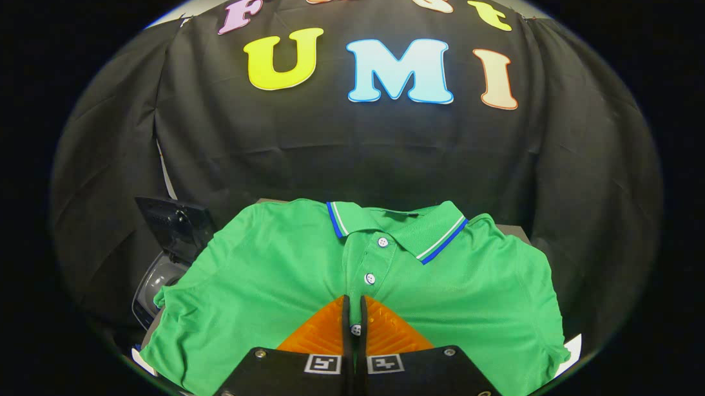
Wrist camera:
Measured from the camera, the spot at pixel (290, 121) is 71.0 centimetres away.
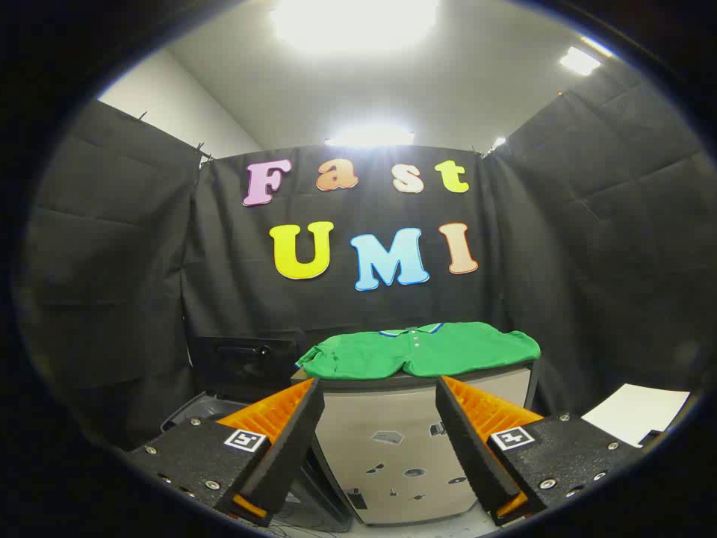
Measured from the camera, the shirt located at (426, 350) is 38.8 centimetres away.
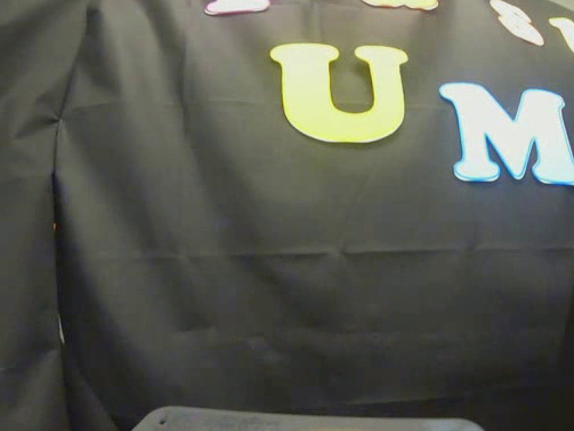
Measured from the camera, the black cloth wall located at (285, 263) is 77.1 centimetres away.
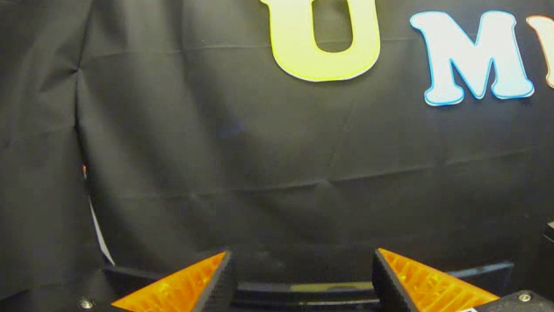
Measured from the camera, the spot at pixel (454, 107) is 64.0 centimetres away.
